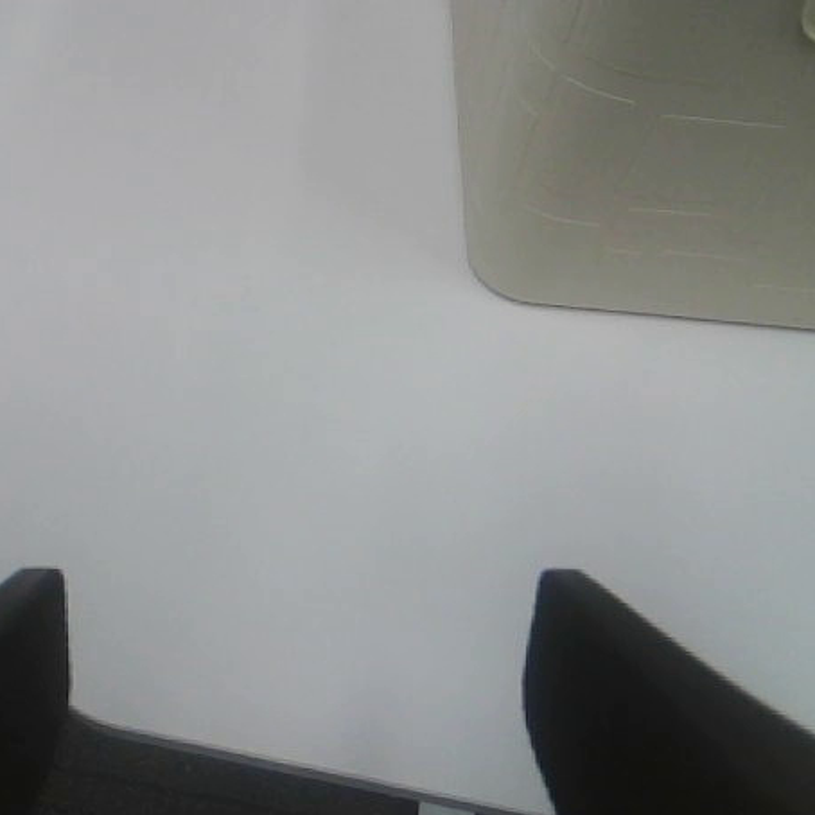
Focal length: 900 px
The side of the gripper that the bin at (x=659, y=180) is on is the right.
The axial distance from the jaws to the bin at (x=659, y=180) is 8in.
